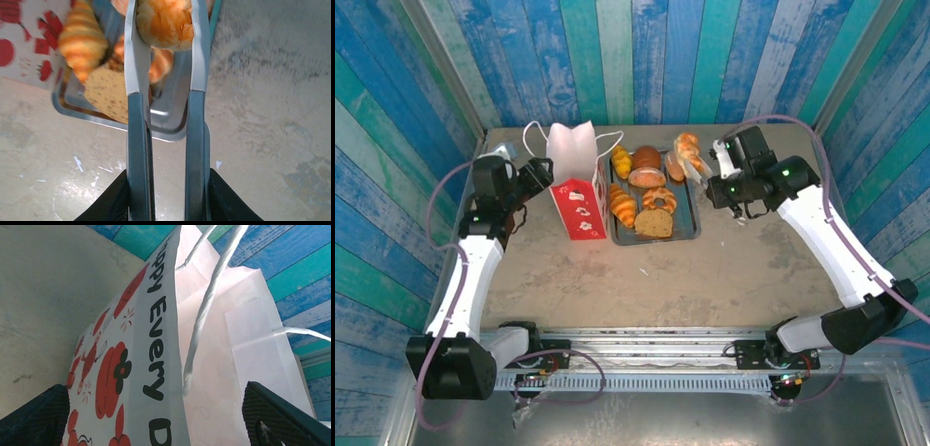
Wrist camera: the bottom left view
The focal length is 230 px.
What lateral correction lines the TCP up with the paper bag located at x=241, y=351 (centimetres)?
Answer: 8.0 cm to the right, approximately.
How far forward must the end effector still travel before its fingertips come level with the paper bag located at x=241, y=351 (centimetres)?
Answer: Roughly 10.5 cm.
